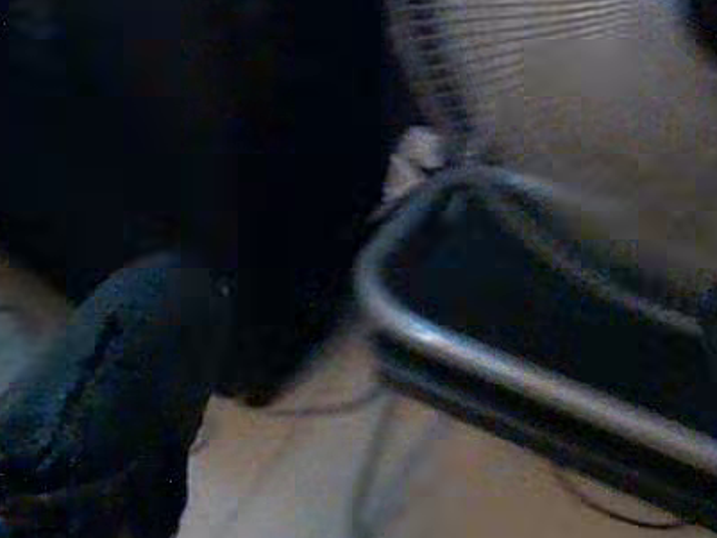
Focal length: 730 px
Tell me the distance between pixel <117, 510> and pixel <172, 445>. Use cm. 1.3 centimetres.
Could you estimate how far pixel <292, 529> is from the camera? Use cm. 88.2 centimetres.
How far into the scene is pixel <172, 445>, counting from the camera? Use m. 0.083 metres.
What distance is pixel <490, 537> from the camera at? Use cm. 86.8 centimetres.
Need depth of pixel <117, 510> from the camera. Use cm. 7.1 centimetres.
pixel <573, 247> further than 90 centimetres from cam No.
